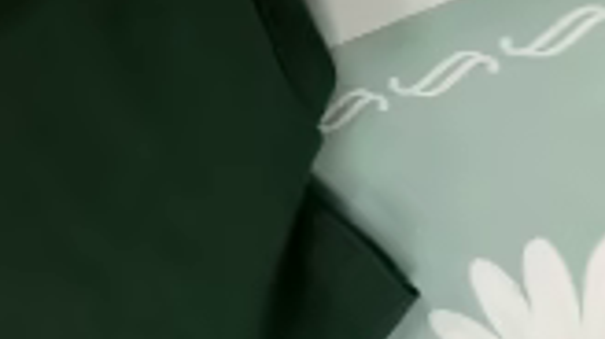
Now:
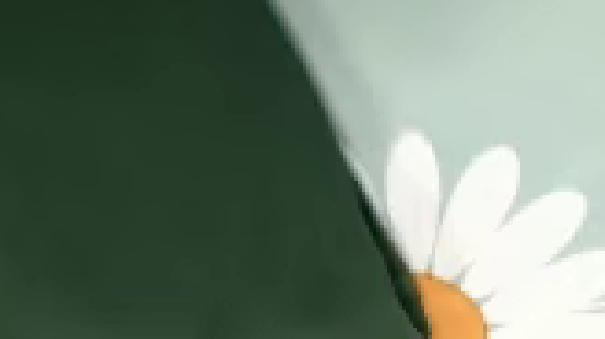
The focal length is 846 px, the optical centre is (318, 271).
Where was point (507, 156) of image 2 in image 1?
out of view
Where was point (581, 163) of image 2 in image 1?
out of view
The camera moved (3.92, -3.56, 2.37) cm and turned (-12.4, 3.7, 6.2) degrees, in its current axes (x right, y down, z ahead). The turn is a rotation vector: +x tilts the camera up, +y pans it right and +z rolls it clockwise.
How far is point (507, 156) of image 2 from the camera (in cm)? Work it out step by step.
Same point in image 1: out of view, so can't triangulate
Depth by eye ≈ 21.3 cm
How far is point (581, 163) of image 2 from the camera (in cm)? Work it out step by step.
Same point in image 1: out of view, so can't triangulate
Depth by eye ≈ 20.8 cm
